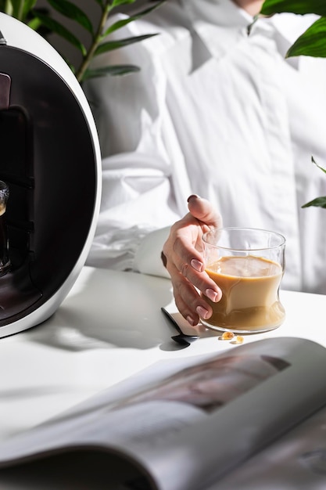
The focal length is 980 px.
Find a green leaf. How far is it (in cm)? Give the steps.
Position in the image: (120, 43)
Opposite edges: (94, 51), (156, 34)
Apparent size = sqrt((156 - 94)^2 + (51 - 34)^2) = 64 px
Real size: about 7.5 cm
Distance = focal length * real size / apparent size = 980 * 7.5 / 64 = 114.8 cm
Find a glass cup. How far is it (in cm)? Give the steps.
Position in the image: (245, 279)
Opposite edges: (241, 228), (248, 332)
Apparent size = sqrt((248 - 241)^2 + (332 - 228)^2) = 104 px
Real size: about 9.0 cm
Distance = focal length * real size / apparent size = 980 * 9.0 / 104 = 84.8 cm
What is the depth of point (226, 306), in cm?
84.5
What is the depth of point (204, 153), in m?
1.25
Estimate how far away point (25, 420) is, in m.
0.72
